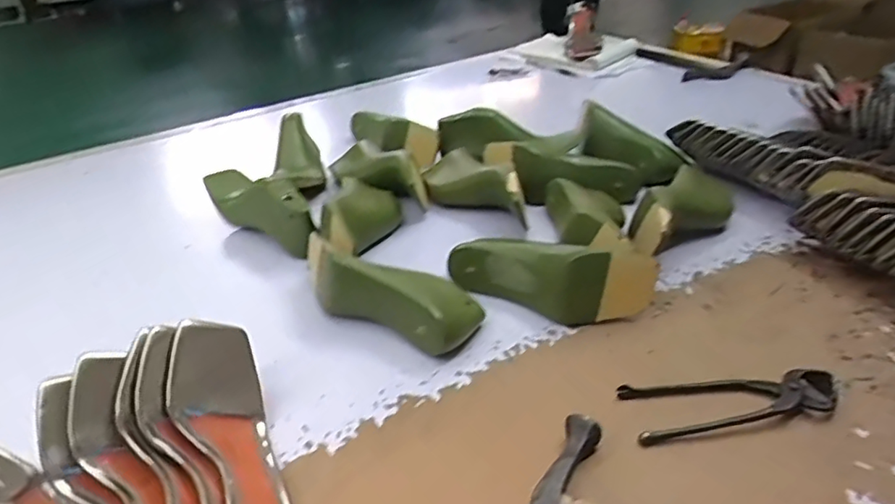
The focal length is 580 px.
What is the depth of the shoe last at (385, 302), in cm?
58.7
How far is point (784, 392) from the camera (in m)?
0.47
